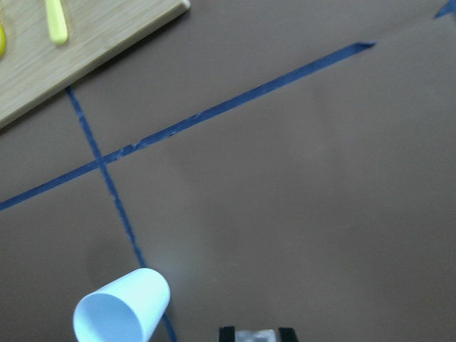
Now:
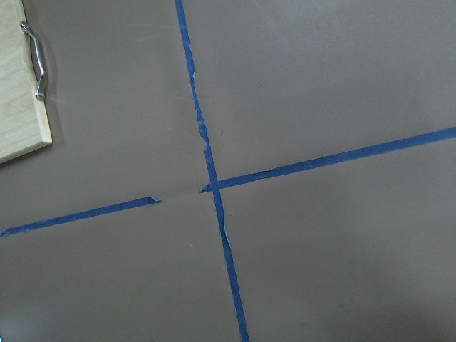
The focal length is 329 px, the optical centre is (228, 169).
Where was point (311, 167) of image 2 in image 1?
out of view
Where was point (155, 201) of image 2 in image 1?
[367, 46]
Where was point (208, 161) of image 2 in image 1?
out of view
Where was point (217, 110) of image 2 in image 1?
out of view
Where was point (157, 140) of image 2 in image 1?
out of view
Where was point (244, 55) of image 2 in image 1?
out of view
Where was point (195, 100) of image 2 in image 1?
out of view
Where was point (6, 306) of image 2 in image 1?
[160, 237]
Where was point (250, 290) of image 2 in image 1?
out of view
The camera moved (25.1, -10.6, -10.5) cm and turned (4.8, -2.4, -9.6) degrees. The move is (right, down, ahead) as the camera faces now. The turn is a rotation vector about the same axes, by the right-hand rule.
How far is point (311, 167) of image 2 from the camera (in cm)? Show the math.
Match in image 1: out of view, so can't triangulate
Estimated depth ~ 36.3 cm
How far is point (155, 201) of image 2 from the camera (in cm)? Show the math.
Match in image 1: (367, 46)
Lens distortion: small
Without the rotation = (367, 46) rotated by (-4.8, 2.4, 9.6) degrees = (396, 100)
Disparity in x = 396 - 155 = 241 px
Pixels from centre = 396 - 228 = 168 px
Depth = (focal length * move right - pixels from centre * move ahead) / disparity = (329 * 25.1 - 168 * (-10.5)) / 241 = (8257.9 - (-1764)) / 241 = 10021.9 / 241 = 41.6 cm
